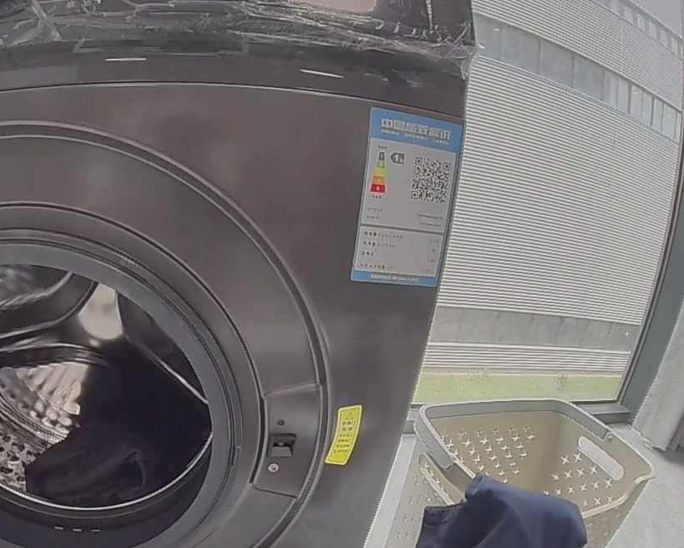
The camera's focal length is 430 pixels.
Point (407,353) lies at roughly 32.4 cm from the camera.
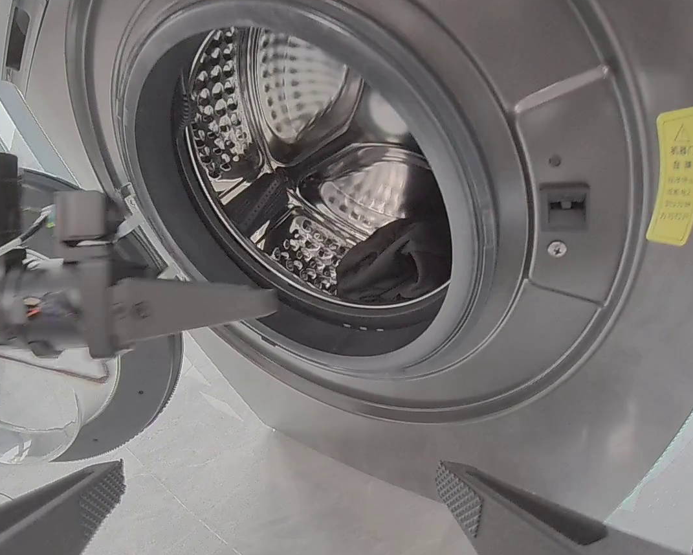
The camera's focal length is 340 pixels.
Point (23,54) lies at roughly 20.8 cm from the camera.
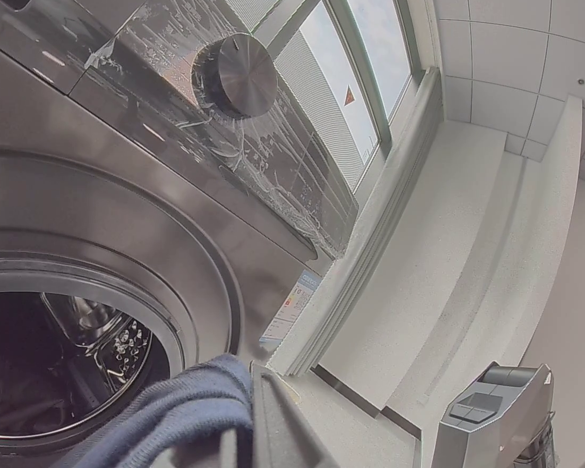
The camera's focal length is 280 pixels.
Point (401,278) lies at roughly 241.5 cm from the camera.
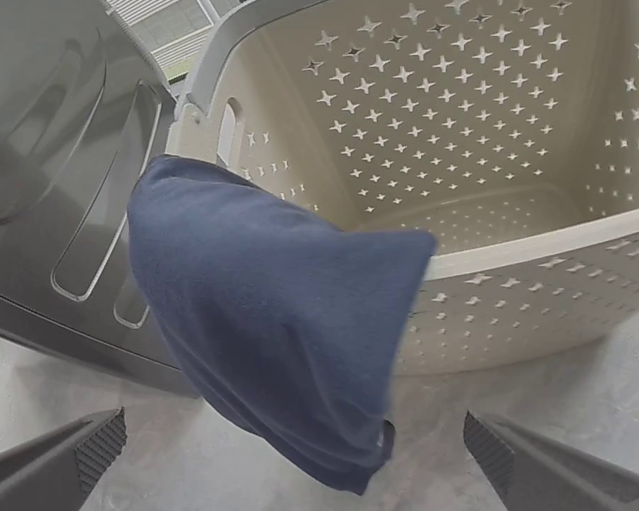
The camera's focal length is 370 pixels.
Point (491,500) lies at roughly 33.3 cm from the camera.
